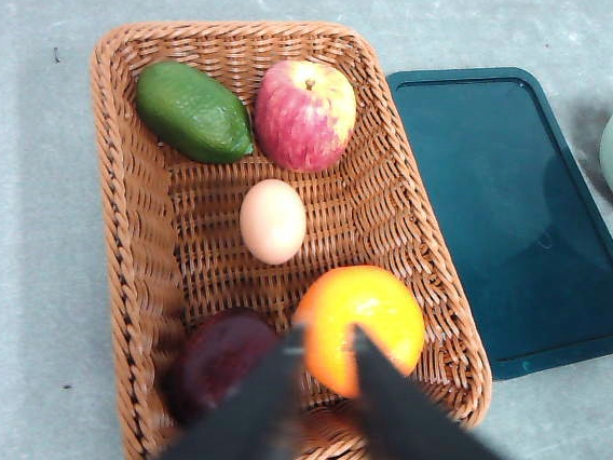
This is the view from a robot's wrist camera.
far object the dark purple fruit seen at column 219, row 362 vs the red-yellow apple seen at column 305, row 116: red-yellow apple
the spot at column 548, row 146 z distance from camera (centimeters): 43.9
spatial distance the red-yellow apple seen at column 305, row 116 to the dark purple fruit seen at column 219, row 362 (centimeters): 15.9
viewer distance to the green avocado seen at column 194, row 112 (centimeters): 32.0
depth reading for the pale egg seen at column 273, row 221 (centimeters): 31.0
the spot at column 405, row 271 z-depth (centimeters): 32.3
the spot at column 186, row 297 camera depth (centimeters): 32.5
the spot at column 195, row 125 camera range (centimeters): 32.1
